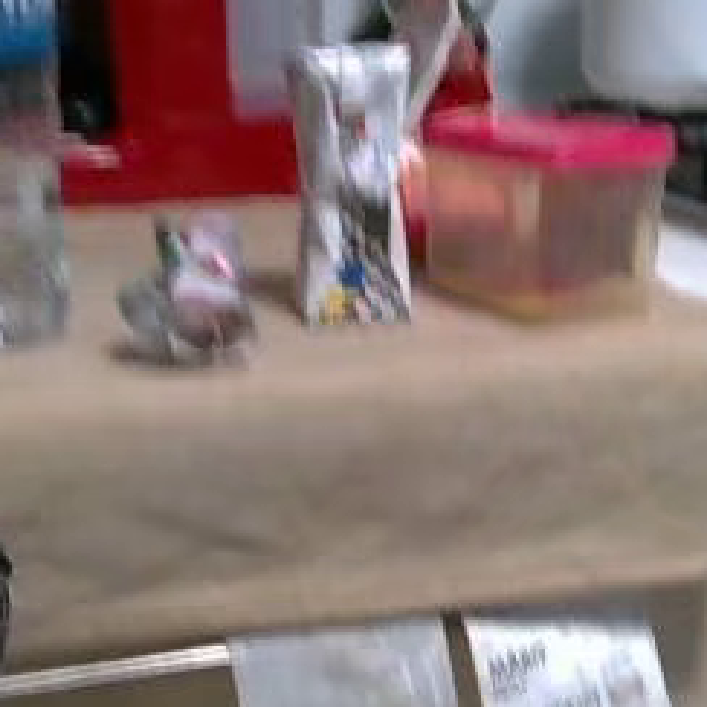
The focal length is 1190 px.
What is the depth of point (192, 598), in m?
0.378
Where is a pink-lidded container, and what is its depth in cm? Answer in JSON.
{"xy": [540, 198], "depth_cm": 40.4}
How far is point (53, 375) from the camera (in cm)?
38.0
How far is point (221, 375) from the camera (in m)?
0.379
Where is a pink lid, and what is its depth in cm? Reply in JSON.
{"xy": [546, 140], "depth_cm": 41.2}
